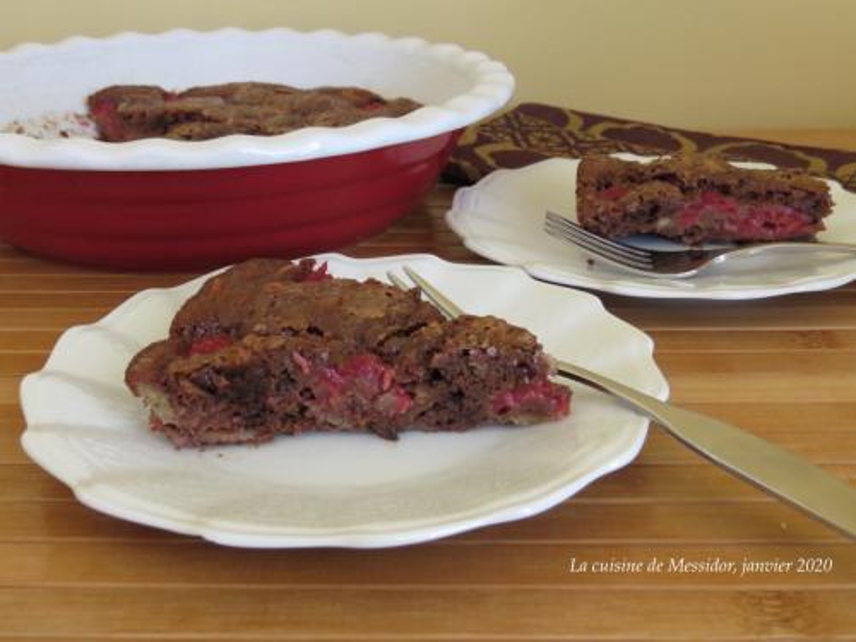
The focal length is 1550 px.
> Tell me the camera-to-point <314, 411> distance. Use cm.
49.7
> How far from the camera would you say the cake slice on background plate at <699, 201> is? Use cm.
61.1
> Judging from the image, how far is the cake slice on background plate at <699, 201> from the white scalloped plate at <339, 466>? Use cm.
20.8
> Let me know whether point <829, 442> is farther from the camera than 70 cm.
no
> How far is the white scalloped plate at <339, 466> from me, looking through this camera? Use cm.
48.2
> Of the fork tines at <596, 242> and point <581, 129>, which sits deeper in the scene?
point <581, 129>
